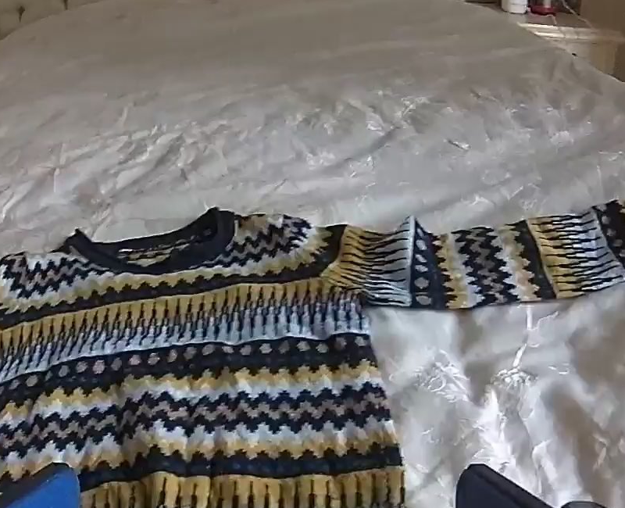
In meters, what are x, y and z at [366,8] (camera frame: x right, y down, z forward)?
(0.149, -0.652, 1.443)

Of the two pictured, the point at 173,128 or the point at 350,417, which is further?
the point at 173,128

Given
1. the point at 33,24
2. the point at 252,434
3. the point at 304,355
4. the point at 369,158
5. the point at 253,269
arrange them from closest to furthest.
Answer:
the point at 252,434 → the point at 304,355 → the point at 253,269 → the point at 369,158 → the point at 33,24

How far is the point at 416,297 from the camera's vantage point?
0.54m

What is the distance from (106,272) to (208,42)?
3.008ft

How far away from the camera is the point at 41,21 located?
1532mm

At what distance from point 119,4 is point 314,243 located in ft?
4.24

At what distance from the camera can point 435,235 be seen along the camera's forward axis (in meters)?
0.63

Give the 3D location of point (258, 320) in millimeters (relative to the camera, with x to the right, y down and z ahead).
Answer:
(-48, 59, 521)

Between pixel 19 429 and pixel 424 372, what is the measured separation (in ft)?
1.13

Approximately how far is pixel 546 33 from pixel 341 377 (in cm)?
161.0

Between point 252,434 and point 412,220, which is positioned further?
point 412,220

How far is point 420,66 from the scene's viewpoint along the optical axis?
1.13 meters

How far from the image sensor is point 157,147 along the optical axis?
870 mm

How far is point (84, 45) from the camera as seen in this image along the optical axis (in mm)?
1382

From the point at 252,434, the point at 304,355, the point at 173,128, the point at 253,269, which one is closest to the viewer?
the point at 252,434

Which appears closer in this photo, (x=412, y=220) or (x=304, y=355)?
(x=304, y=355)

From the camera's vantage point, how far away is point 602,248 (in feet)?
1.83

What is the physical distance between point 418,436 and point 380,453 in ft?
0.12

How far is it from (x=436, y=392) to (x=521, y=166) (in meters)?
0.44

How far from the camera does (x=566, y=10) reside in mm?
1836

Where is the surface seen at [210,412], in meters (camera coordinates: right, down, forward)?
(-0.079, 0.123, 0.437)

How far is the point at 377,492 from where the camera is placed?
14.63 inches
